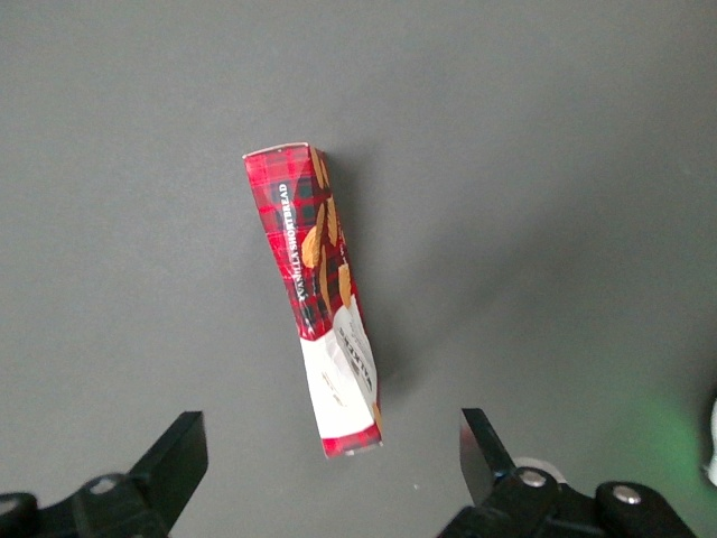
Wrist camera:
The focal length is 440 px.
Any idea how far the red cookie box seen at (318, 303) is from the spot at pixel (152, 436)? 25.2 cm
How far is it from the spot at pixel (636, 276) over to the spot at pixel (268, 34)? 37.7 cm
The red cookie box seen at (318, 303) — depth? 27.7 cm
how far the spot at pixel (158, 521) from the spot at pixel (173, 62) 35.6 cm
What's the range from the camera to the spot at pixel (360, 400)? 29.2 cm
The spot at pixel (636, 276) and the spot at pixel (335, 345): which is further from the camera? the spot at pixel (636, 276)
Range to the spot at pixel (173, 62)? 34.4 cm
